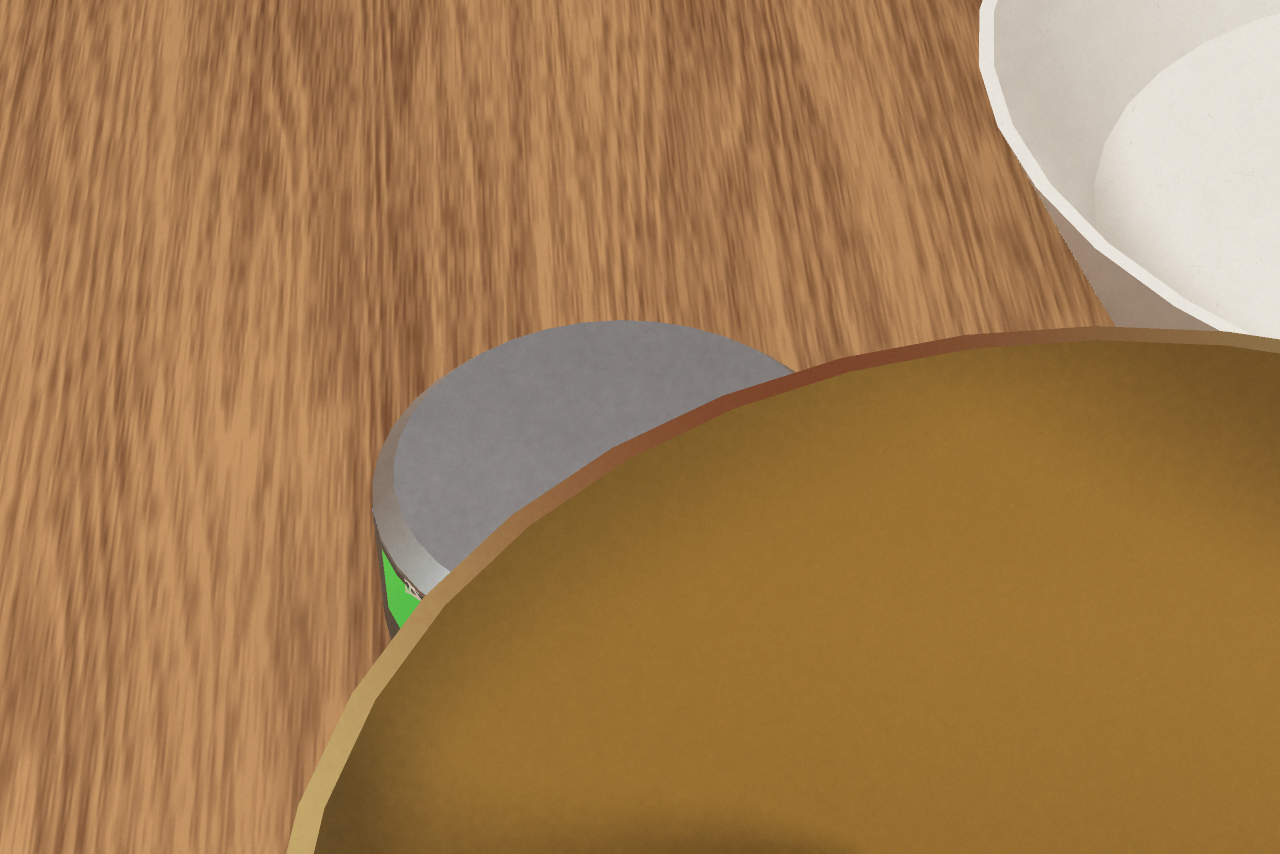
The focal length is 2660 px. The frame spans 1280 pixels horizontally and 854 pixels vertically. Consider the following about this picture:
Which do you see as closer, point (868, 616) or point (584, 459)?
point (868, 616)

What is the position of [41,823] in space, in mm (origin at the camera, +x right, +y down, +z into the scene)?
(-100, 66, 445)

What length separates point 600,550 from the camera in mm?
343

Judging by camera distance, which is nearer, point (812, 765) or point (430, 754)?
point (430, 754)

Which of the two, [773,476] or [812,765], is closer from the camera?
[773,476]

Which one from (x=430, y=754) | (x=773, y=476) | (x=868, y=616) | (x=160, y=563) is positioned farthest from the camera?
(x=160, y=563)

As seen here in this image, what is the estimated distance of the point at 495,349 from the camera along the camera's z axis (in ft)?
1.579

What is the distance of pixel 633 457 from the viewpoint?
13.32 inches

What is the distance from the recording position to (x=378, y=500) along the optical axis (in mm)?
456

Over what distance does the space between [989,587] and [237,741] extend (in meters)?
0.145

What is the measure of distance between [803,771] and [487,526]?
3.12 inches

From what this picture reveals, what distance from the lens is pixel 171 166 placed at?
58.7cm

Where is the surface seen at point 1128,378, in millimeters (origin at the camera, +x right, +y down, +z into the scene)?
(66, -7, 358)

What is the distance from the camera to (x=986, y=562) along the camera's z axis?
0.378m

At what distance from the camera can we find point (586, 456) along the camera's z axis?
45.9 centimetres

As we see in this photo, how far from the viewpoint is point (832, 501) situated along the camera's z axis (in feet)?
1.192

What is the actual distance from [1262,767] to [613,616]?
111mm

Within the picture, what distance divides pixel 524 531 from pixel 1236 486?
10.4 centimetres

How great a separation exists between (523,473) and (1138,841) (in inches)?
4.73

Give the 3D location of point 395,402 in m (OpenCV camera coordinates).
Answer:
(-0.048, -0.005, 0.525)

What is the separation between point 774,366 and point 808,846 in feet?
0.336

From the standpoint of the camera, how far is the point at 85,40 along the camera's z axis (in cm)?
62.6

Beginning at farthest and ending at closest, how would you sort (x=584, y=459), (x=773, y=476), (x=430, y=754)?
(x=584, y=459) → (x=773, y=476) → (x=430, y=754)
